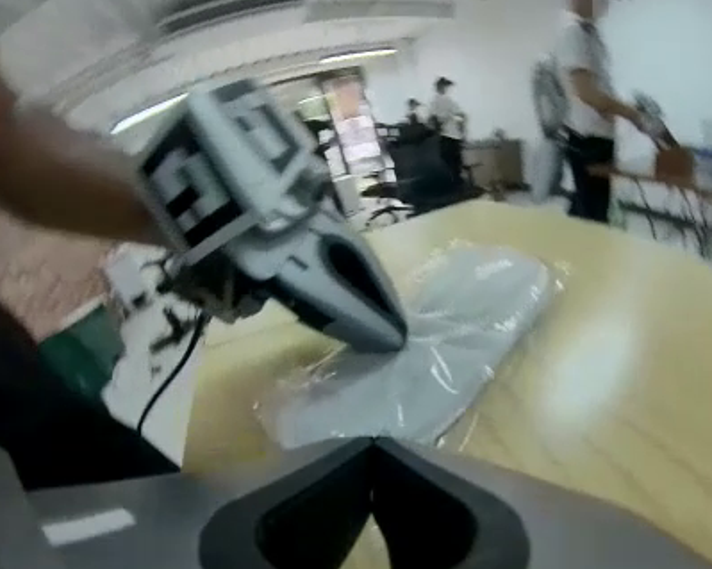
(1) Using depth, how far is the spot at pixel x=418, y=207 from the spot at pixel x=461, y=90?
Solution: 2.9 m
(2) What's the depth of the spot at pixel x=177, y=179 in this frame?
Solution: 0.1 m
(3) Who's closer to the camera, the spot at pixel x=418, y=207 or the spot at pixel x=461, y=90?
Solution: The spot at pixel x=418, y=207
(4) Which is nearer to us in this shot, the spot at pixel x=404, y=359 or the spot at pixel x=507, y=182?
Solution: The spot at pixel x=404, y=359
